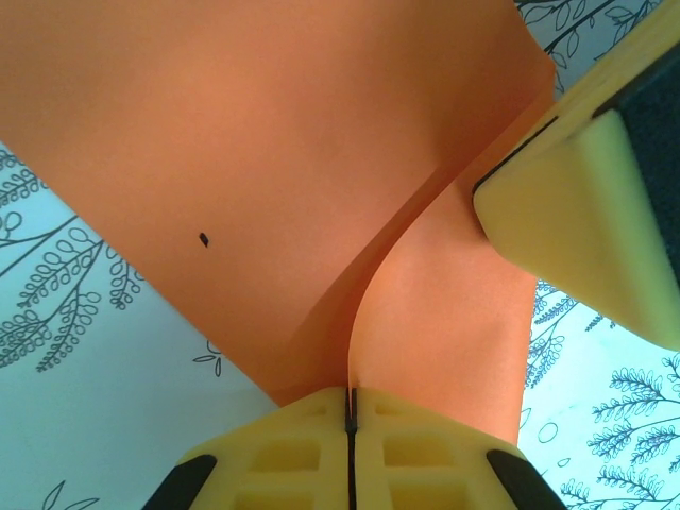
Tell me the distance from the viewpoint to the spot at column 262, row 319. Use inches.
3 in
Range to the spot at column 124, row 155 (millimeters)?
75 mm
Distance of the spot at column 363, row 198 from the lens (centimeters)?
9 cm
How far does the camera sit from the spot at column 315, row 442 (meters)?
0.07 m
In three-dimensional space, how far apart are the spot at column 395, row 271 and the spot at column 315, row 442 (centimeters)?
4 cm
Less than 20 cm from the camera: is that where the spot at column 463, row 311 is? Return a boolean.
True
